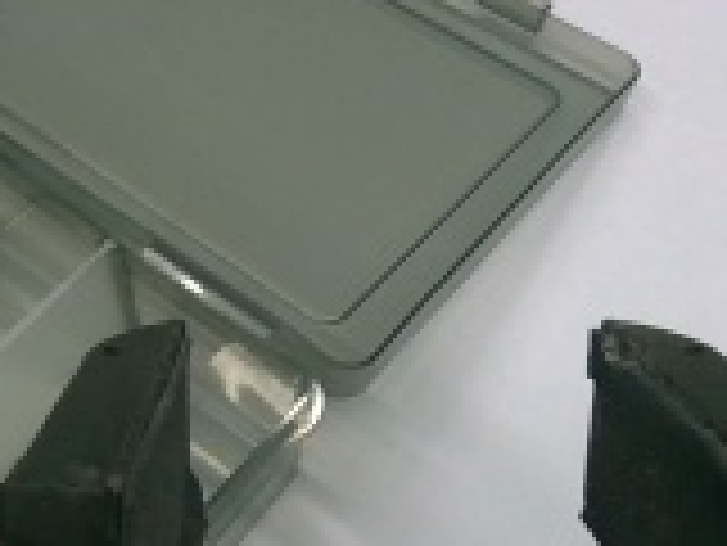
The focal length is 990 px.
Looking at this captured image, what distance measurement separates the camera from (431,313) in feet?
0.742

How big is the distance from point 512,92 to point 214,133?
3.17 inches

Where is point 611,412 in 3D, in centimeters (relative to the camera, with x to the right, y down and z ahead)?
(2.3, 1.3, 9.2)

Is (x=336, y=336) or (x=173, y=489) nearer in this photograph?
(x=173, y=489)

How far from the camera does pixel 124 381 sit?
0.085 metres

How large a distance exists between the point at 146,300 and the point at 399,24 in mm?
123

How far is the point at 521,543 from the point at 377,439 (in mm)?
37

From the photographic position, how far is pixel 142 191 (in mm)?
242

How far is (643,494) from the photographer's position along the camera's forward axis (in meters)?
0.086

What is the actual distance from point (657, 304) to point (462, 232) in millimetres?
49

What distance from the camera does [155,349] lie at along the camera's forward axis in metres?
0.092

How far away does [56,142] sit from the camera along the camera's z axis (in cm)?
24.8

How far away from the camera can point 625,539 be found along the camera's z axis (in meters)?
0.090

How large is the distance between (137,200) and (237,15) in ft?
0.228

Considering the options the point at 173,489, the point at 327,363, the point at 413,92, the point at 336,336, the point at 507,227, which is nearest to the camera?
the point at 173,489

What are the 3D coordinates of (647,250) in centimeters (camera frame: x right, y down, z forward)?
(7.0, -0.5, 24.7)

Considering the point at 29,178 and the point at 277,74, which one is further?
the point at 277,74

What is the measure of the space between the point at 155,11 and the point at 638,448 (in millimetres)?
225

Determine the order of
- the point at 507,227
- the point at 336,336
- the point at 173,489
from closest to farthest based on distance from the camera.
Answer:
the point at 173,489, the point at 336,336, the point at 507,227

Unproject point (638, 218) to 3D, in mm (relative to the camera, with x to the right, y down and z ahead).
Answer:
(69, -13, 252)

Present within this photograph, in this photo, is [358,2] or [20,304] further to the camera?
[358,2]

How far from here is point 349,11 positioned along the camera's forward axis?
282 millimetres

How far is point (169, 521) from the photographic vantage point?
0.082 m
